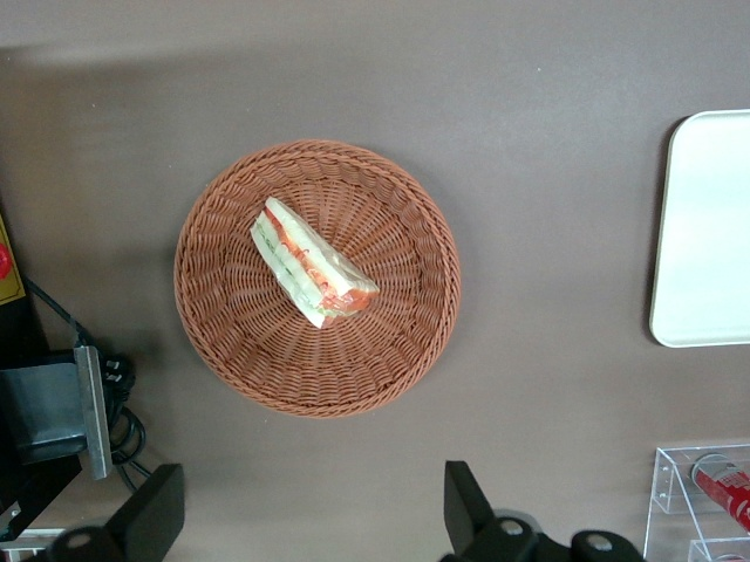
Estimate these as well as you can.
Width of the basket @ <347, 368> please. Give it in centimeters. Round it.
29 centimeters

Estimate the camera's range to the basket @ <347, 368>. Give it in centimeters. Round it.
53 centimeters

